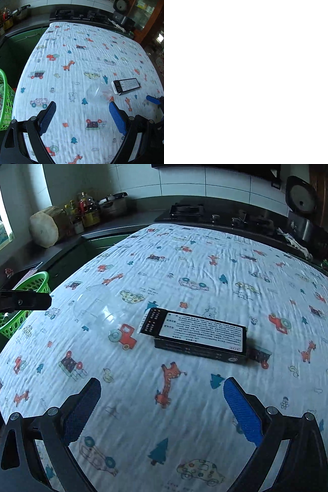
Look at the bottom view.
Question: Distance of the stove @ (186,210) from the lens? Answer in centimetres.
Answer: 71.6 centimetres

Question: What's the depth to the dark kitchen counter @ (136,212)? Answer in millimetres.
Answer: 970 millimetres

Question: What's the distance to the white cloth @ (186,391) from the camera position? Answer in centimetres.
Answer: 15.4 centimetres

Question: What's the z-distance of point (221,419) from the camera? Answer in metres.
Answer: 0.131 metres

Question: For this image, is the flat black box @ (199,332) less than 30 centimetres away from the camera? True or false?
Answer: true

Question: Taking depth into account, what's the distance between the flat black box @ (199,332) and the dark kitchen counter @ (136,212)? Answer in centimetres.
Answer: 125.1 centimetres

